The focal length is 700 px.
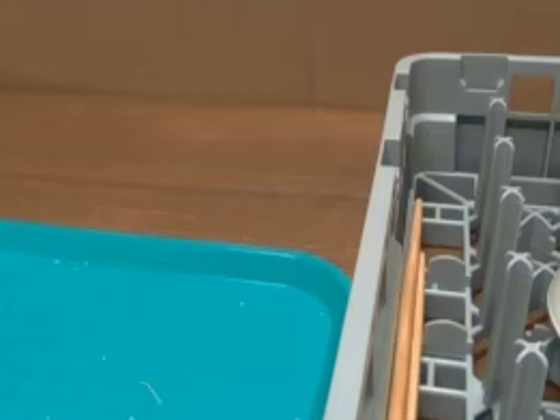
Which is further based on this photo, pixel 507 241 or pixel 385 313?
pixel 507 241

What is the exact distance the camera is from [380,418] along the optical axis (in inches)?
9.34

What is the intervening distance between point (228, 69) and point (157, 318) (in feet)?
1.017

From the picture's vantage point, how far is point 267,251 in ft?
1.352

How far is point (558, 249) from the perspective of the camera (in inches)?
16.67

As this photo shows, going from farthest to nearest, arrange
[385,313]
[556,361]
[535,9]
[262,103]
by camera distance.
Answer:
[262,103]
[535,9]
[556,361]
[385,313]

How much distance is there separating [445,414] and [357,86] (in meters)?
0.359

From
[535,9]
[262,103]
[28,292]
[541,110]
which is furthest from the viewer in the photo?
[262,103]

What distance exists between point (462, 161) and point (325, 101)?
195 mm

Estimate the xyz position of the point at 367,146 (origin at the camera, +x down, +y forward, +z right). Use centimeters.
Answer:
(-5.1, 55.8, 7.1)

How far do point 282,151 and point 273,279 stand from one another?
0.569 feet

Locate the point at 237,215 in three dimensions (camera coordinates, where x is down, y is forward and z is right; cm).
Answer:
(0.3, 47.7, -2.9)

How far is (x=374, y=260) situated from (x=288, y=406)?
11.1 cm

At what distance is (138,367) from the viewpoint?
0.354 meters

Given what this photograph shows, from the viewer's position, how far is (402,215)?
352 mm

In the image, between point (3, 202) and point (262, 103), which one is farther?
point (262, 103)

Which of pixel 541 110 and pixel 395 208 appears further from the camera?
pixel 541 110

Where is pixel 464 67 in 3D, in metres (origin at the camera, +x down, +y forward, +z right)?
(-0.091, 0.438, 0.118)

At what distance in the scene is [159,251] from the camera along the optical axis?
42.7 cm

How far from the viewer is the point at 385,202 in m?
0.288

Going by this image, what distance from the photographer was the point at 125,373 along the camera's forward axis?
0.350 m

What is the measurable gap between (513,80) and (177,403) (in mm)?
282

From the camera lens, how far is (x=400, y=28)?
0.576 meters
